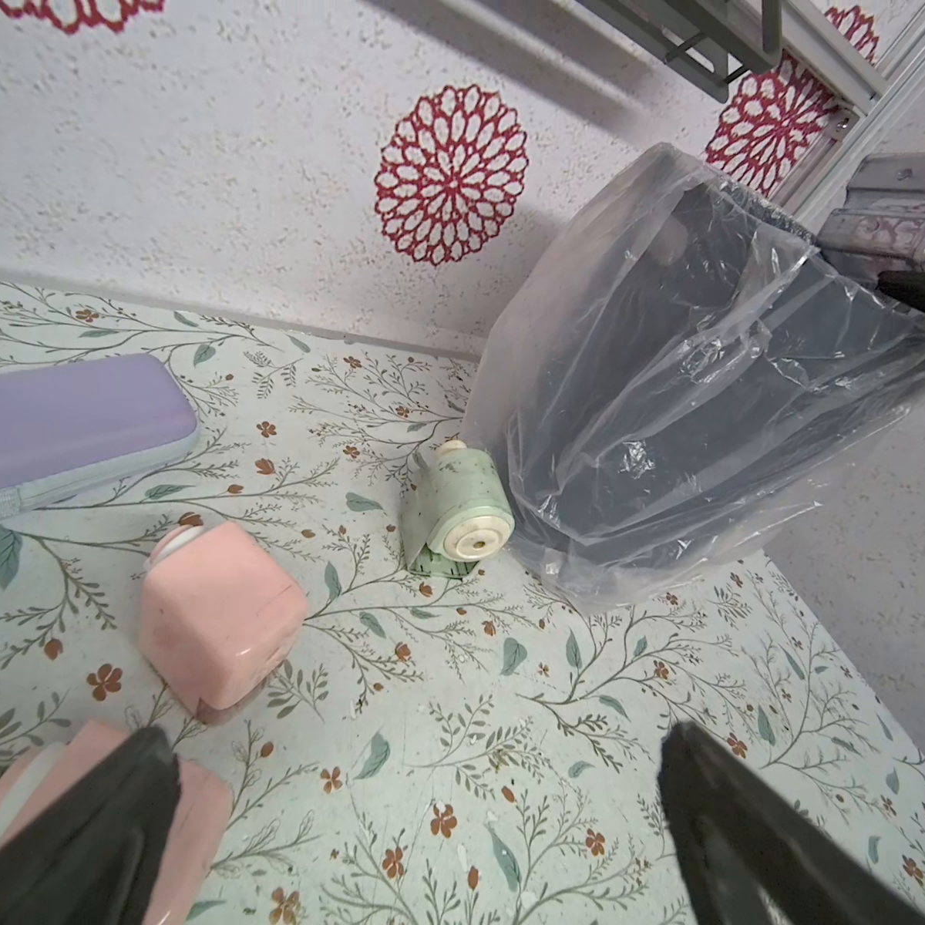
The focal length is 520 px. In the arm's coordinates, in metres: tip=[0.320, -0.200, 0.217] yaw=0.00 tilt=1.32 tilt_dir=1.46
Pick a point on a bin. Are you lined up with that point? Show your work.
Bin: pixel (687, 361)
Going straight down, the gripper lands: below the image
Error right in the image ≈ 0.167 m
Error up in the image ≈ 0.228 m
Image right, in the arm's axes = (cos(yaw), sin(yaw)) = (cos(0.00), sin(0.00)) = (1.000, 0.000)
Image up, in the arm's axes = (-sin(yaw), cos(yaw)) = (0.000, 1.000)
Move = error right × image right + error up × image up = 0.167 × (1.000, 0.000) + 0.228 × (0.000, 1.000) = (0.167, 0.228) m
Target = tip + move = (0.320, -0.200) + (0.167, 0.228) = (0.487, 0.028) m
Distance to move = √(0.167² + 0.228²) = 0.283 m
Lined up (within 0.02 m)? 0.283 ≥ 0.02, so no
